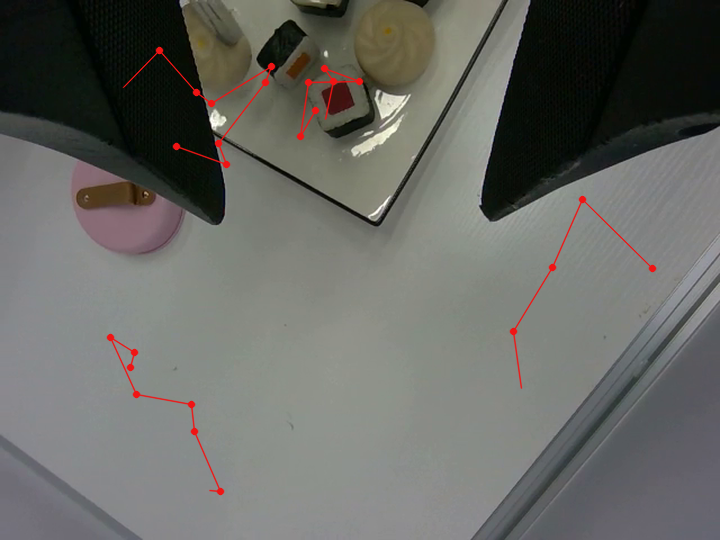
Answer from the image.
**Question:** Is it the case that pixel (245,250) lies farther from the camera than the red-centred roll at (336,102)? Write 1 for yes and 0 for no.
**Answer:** 1

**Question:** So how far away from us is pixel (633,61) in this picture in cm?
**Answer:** 6.9

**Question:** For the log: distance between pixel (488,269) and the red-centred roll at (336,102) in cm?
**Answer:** 17.7

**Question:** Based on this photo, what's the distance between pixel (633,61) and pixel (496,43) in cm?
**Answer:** 30.0

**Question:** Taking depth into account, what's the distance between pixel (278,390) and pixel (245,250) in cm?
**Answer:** 13.6

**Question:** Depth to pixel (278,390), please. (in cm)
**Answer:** 41.7

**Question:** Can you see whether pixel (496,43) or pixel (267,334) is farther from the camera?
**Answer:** pixel (267,334)

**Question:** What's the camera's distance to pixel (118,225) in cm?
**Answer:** 40.0

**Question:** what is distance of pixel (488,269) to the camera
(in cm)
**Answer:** 35.8

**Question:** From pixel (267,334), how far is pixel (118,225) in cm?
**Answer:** 16.8

